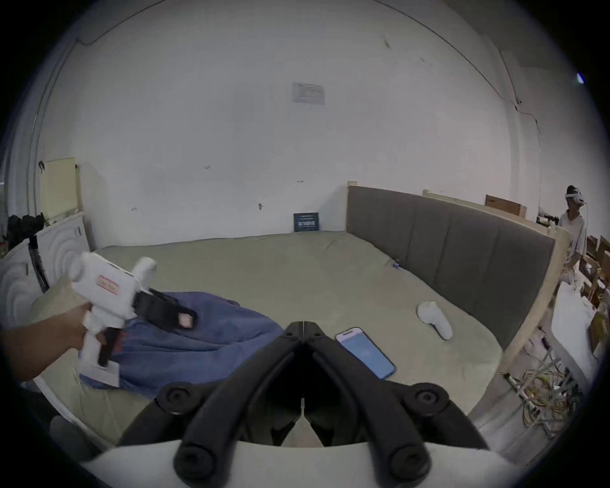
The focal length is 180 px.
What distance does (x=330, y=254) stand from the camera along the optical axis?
2.673ft

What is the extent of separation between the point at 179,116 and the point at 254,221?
0.94 metres

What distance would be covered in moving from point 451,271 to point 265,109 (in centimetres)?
129.5

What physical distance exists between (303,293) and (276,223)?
75.6 centimetres

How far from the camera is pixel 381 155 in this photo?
1215 millimetres

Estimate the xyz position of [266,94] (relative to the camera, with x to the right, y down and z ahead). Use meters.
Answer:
(-0.253, -0.985, 0.906)

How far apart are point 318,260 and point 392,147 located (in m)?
1.16

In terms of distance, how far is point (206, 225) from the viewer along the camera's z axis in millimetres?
1111

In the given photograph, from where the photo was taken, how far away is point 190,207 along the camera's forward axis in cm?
104.3

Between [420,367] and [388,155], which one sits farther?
[388,155]

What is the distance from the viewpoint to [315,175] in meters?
1.17

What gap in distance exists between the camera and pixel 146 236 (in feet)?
3.31

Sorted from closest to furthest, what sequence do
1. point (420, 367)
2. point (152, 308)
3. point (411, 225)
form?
point (152, 308) < point (420, 367) < point (411, 225)

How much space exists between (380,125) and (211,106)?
1230 mm

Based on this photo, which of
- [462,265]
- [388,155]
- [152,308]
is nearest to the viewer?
[152,308]

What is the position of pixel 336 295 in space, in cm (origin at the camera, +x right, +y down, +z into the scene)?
(9.6, 15.7, 53.8)

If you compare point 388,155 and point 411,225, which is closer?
point 411,225

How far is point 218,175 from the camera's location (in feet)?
3.37

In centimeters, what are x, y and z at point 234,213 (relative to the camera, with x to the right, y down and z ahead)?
(-46.8, -20.7, 113.5)

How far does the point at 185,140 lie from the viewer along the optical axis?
2.908 ft

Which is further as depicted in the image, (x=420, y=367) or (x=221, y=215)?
(x=221, y=215)

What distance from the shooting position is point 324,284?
0.59 metres

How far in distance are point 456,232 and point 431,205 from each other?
0.14 m
